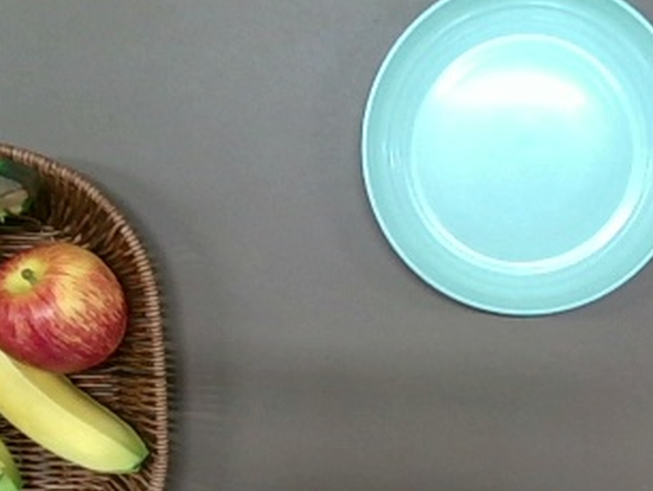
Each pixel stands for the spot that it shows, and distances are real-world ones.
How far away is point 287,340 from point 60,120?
0.192m

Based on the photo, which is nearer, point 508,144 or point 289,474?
point 508,144

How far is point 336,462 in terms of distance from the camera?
538 millimetres

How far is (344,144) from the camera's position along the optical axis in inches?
20.67

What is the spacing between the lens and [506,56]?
506mm

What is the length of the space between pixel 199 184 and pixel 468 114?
171 millimetres

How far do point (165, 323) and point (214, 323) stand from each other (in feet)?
0.103

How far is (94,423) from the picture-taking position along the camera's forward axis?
0.508 metres

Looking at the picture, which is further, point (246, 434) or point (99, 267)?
point (246, 434)

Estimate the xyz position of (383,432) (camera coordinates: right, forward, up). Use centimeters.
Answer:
(3.7, 53.3, -12.2)

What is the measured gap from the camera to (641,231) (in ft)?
1.610

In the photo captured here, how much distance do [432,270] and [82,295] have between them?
20.2 centimetres

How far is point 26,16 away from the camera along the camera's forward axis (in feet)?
1.780

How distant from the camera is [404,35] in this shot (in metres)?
0.496

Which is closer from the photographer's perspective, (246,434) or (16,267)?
(16,267)

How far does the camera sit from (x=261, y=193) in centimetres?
53.3

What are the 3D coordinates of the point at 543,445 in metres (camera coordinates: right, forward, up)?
(0.142, 0.521, -0.130)
